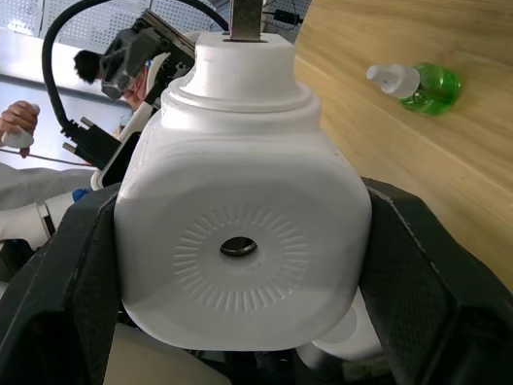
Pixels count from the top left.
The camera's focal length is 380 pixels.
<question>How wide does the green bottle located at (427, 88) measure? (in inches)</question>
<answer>1.5 in</answer>
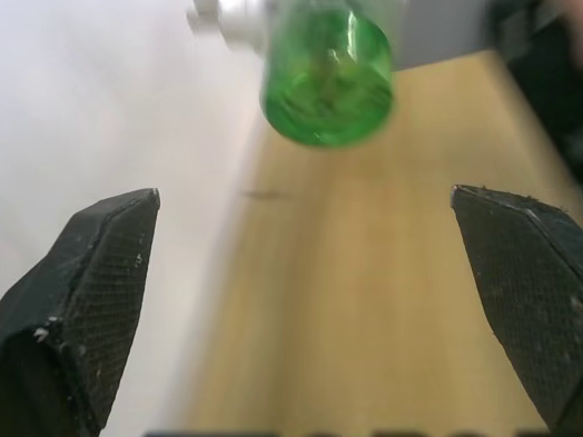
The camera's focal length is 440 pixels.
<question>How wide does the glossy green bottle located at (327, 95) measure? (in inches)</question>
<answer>1.6 in</answer>
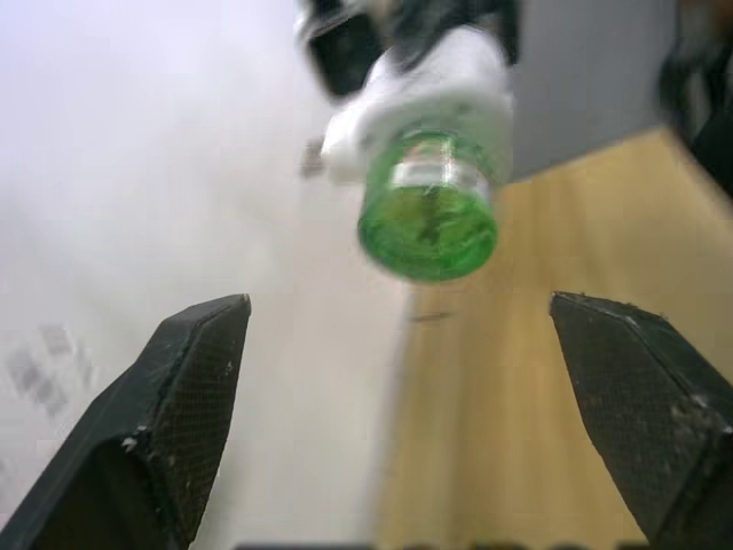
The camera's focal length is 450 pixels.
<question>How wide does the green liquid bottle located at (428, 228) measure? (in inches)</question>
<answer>1.4 in</answer>
